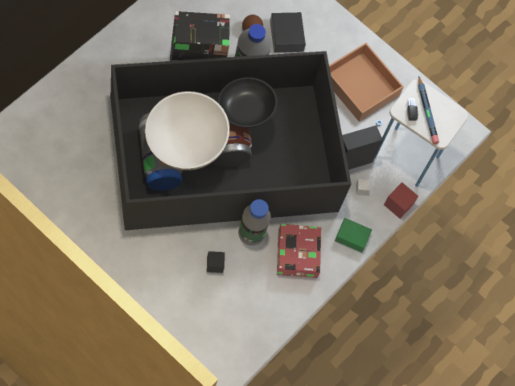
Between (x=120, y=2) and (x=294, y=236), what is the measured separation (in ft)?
2.391

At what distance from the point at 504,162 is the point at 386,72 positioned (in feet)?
2.810

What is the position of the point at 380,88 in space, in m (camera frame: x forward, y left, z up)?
(2.322, -0.229, 0.196)

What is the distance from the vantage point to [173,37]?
7.101 ft

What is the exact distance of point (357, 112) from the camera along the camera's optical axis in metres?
2.276

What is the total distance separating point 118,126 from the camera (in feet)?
6.872

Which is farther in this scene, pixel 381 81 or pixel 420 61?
pixel 420 61

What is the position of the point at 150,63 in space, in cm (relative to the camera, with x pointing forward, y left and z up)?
(215.1, 18.4, 22.4)

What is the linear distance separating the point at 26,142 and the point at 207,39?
0.370 metres

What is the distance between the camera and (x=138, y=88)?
2222mm

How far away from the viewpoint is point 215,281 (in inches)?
83.91

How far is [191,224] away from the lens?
2168mm

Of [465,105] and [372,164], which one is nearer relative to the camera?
[372,164]

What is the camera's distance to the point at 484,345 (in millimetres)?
2871

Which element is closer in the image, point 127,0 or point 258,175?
point 258,175

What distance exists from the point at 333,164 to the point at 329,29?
31.0 cm

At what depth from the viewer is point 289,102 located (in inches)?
90.02
